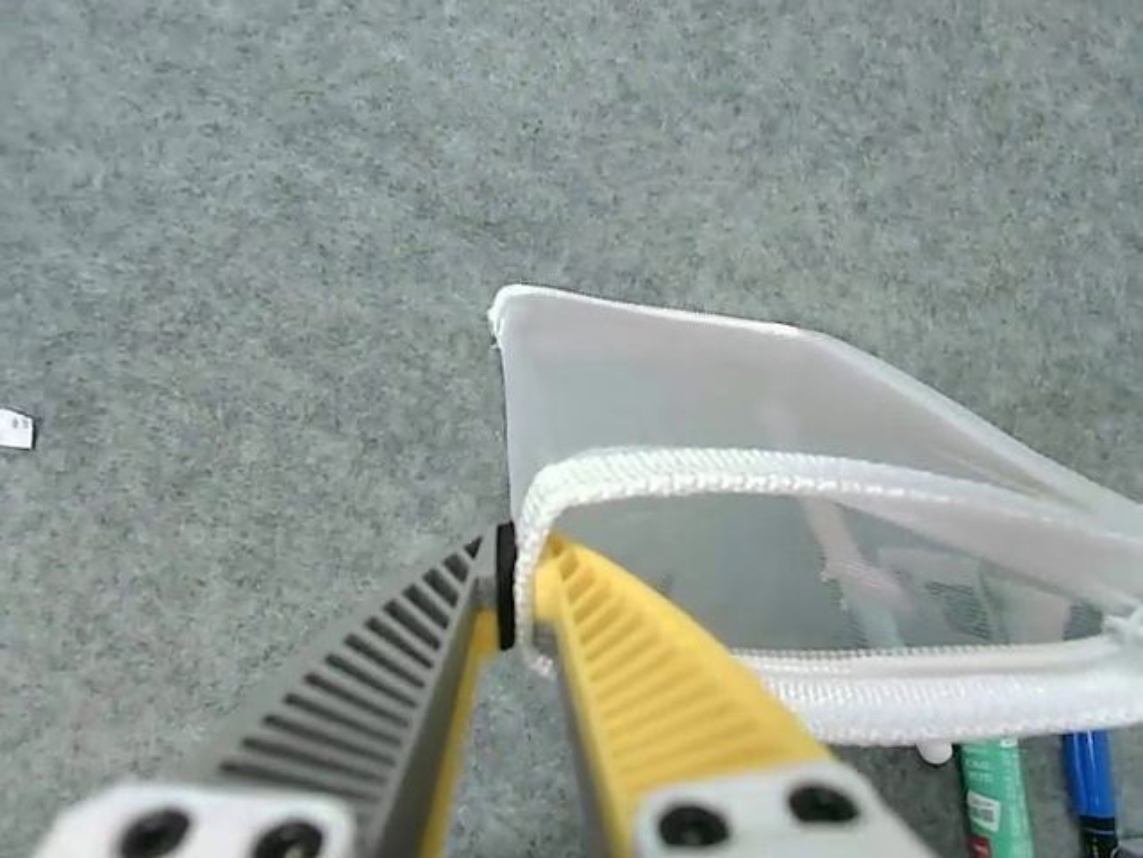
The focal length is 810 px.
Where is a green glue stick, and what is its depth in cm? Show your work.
Location: (992, 794)
Edge pixels: (965, 805), (1025, 796)
Size in pixels = √((1025 − 965)² + (805 − 796)²) = 61 px
True size ≈ 2.2 cm
Distance = focal length × true size / size in pixels = 810 × 2.2 / 61 = 29.2 cm
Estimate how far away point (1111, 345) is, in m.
0.338
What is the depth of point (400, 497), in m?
0.299
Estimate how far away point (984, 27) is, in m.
0.344
